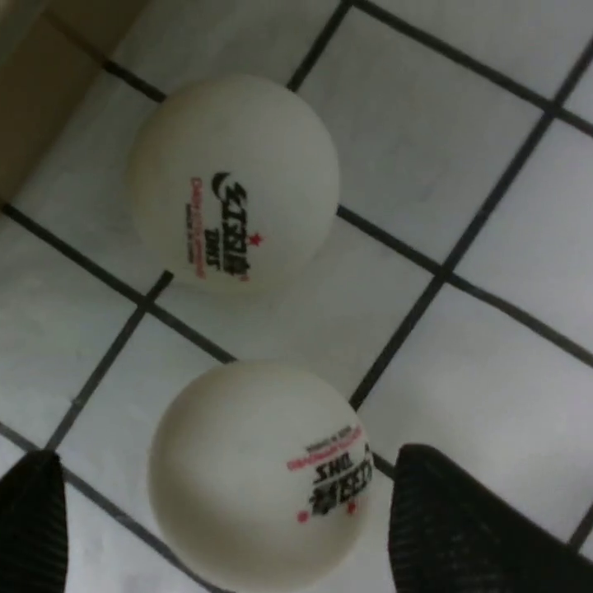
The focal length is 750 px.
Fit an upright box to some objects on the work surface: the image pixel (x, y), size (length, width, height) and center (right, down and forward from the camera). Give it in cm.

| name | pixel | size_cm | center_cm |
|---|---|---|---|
| white ping pong ball | [233, 181] | [3.5, 3.4, 3.7] | [-1.1, -1.8, 13.7] |

